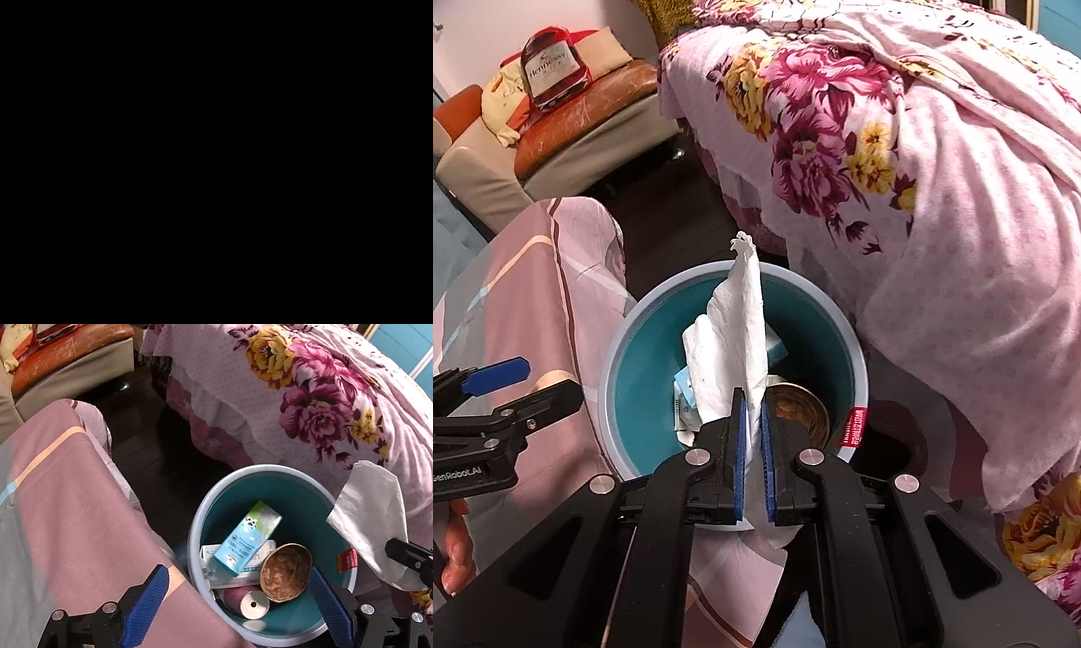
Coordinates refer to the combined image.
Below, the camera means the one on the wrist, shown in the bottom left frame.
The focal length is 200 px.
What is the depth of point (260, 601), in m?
0.31
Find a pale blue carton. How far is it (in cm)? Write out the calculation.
Pixel: (248, 537)
Edges: (223, 567), (271, 508)
Apparent size = sqrt((271 - 223)^2 + (567 - 508)^2) = 76 px
True size ≈ 11.9 cm
Distance from the camera = focal length * true size / apparent size = 200 * 11.9 / 76 = 31.3 cm
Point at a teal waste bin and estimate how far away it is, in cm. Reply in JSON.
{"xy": [230, 490], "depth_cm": 25.6}
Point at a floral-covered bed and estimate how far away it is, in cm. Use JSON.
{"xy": [357, 412], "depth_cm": 22.0}
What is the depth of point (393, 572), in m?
0.14
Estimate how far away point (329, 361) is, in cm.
22.3
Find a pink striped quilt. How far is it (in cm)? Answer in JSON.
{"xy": [81, 516], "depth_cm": 13.6}
